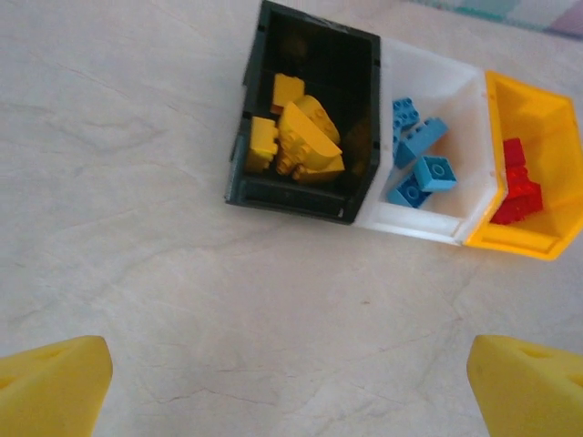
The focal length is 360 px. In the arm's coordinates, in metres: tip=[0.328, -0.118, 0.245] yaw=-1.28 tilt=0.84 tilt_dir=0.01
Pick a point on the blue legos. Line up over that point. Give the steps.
Blue legos: pixel (424, 164)
Going straight down, the gripper lands at: (208, 351)
Error right in the picture ≈ 0.191 m
Error up in the picture ≈ 0.170 m
Picture right, in the arm's axes = (cos(yaw), sin(yaw)) = (cos(-1.28), sin(-1.28)) = (0.287, -0.958)
Picture up, in the arm's axes = (-sin(yaw), cos(yaw)) = (0.958, 0.287)
Move = error right · picture right + error up · picture up = 0.191 · (0.287, -0.958) + 0.170 · (0.958, 0.287) = (0.218, -0.134) m
New position = tip + move = (0.328, -0.118) + (0.218, -0.134) = (0.546, -0.252) m
Length of the move = √(0.218² + (-0.134)²) = 0.256 m
Already lined up (within 0.02 m)? 0.256 ≥ 0.02, so no
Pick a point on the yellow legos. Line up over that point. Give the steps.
Yellow legos: pixel (305, 137)
Going straight down, the gripper lands at: (208, 351)
Error right in the picture ≈ 0.063 m
Error up in the picture ≈ 0.171 m
Picture right, in the arm's axes = (cos(yaw), sin(yaw)) = (cos(-1.28), sin(-1.28)) = (0.287, -0.958)
Picture up, in the arm's axes = (-sin(yaw), cos(yaw)) = (0.958, 0.287)
Move = error right · picture right + error up · picture up = 0.063 · (0.287, -0.958) + 0.171 · (0.958, 0.287) = (0.182, -0.011) m
New position = tip + move = (0.328, -0.118) + (0.182, -0.011) = (0.510, -0.129) m
Length of the move = √(0.182² + (-0.011)²) = 0.182 m
Already lined up (within 0.02 m)? 0.182 ≥ 0.02, so no
